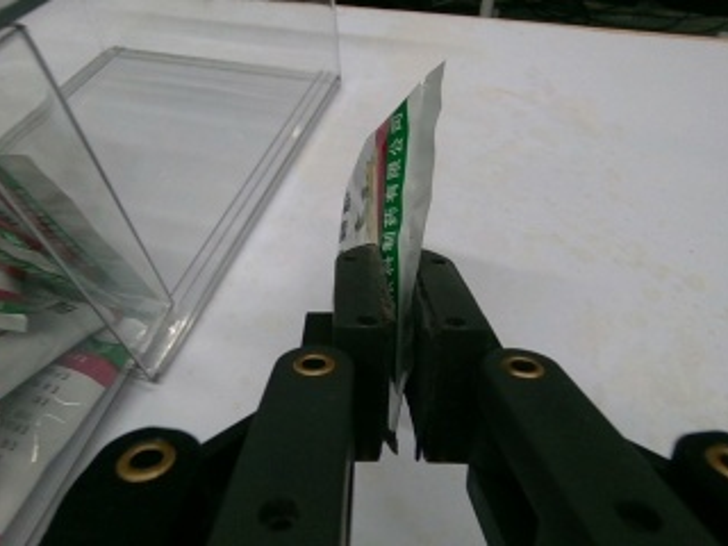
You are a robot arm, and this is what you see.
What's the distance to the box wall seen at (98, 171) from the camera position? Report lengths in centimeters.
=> About 11.7 cm.
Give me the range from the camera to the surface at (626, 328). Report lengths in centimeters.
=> About 17.0 cm.
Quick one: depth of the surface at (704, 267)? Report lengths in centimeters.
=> About 18.6 cm.
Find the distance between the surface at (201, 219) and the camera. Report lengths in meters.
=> About 0.204 m.
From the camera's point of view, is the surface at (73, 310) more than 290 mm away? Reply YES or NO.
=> NO.
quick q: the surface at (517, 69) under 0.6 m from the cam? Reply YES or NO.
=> YES.
